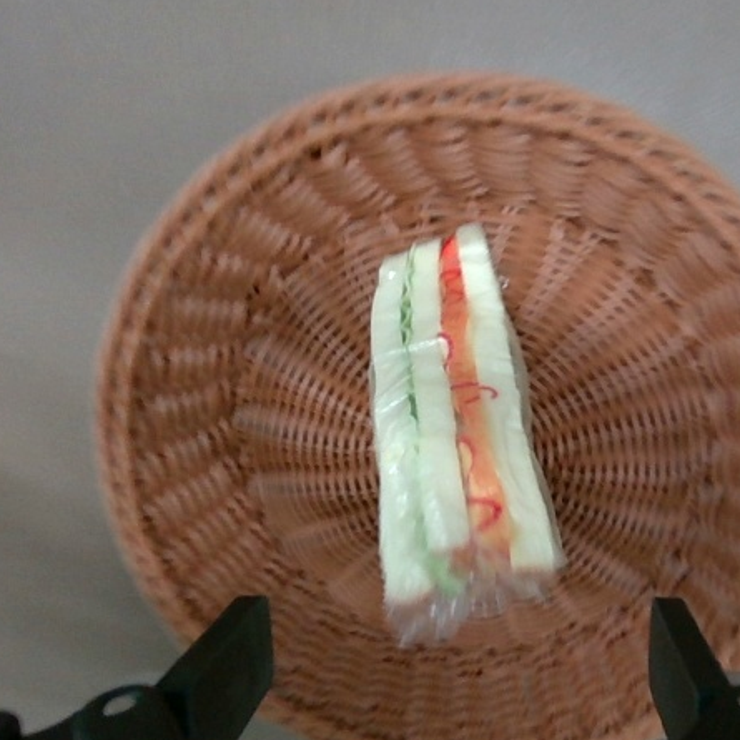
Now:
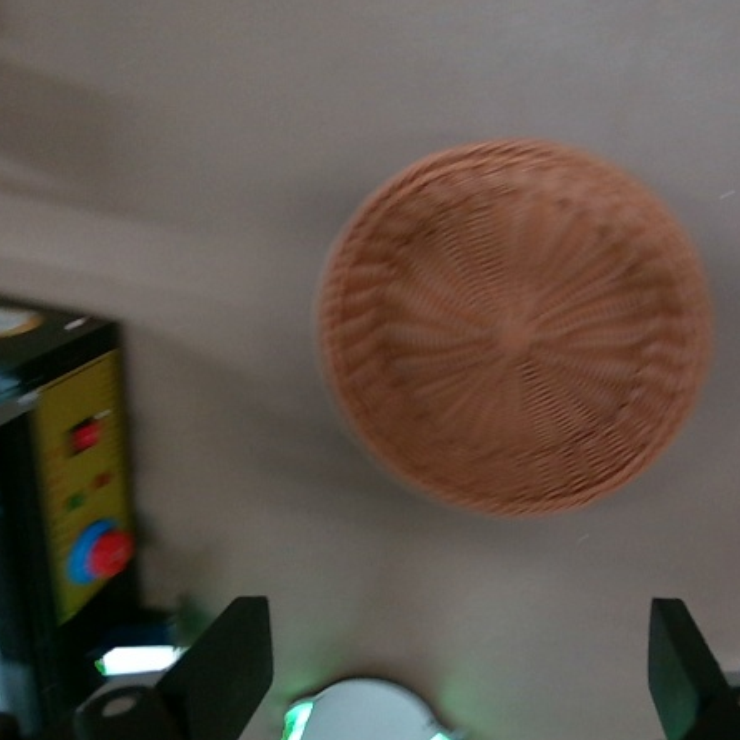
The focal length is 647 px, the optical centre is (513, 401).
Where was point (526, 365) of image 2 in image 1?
hidden
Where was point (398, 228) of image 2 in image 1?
[271, 236]
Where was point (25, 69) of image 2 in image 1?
out of view
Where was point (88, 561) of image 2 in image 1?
out of view
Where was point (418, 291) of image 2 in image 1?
[305, 357]
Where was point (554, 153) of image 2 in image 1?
[575, 108]
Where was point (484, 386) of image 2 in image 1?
hidden
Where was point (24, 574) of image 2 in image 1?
out of view
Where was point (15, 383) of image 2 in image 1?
out of view
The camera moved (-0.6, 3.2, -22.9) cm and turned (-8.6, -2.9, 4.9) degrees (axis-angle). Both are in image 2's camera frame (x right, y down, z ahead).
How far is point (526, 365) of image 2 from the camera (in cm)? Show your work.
Same point in image 1: hidden, so can't triangulate
Depth by eye ≈ 53.6 cm
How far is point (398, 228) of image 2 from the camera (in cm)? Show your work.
Same point in image 1: (271, 236)
Lens distortion: small
Corrected for the turn = (271, 236) rotated by (8.6, 2.9, -4.9) degrees = (279, 153)
Parallax in x = 279 - 398 = -119 px
Pixels from centre = 279 - 513 = -234 px
Depth = (focal length * move right - pixels from centre * move ahead) / parallax = (647 * (-0.6) - (-234) * (-22.9)) / (-119) = (-388.2 - 5358.6) / (-119) = -5746.8 / (-119) = 48.3 cm
